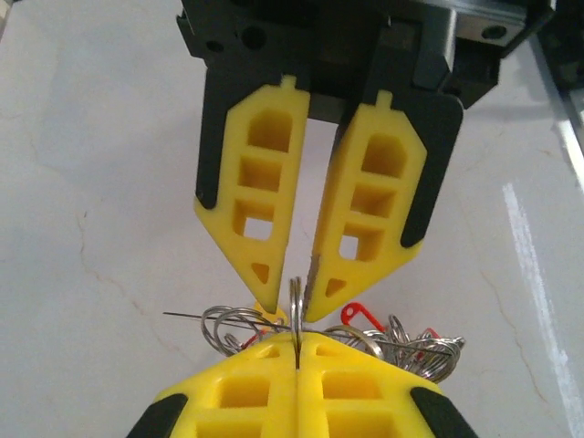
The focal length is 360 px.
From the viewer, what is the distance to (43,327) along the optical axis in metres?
0.36

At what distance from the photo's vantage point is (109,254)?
14.68 inches

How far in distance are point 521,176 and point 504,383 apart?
6.49 inches

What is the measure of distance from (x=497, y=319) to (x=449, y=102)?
236 mm

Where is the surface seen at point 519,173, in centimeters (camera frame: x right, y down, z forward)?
(19.2, -3.8, 30.0)

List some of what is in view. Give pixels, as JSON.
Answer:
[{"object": "small silver split ring", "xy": [295, 299]}]

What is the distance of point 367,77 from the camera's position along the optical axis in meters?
0.09

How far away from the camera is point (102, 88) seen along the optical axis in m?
0.46

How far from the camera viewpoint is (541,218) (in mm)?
284

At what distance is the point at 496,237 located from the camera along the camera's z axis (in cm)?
28.7

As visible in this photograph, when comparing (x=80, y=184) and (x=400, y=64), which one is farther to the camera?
(x=80, y=184)

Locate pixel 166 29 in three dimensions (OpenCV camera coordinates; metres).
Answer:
(-0.168, -0.251, 0.474)

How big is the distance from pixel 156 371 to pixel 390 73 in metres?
0.32

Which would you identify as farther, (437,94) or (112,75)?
(112,75)

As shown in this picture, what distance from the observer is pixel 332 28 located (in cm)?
9.1

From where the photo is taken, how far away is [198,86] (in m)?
0.42

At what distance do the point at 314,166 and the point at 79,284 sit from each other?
0.887 feet

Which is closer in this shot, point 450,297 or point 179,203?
point 450,297
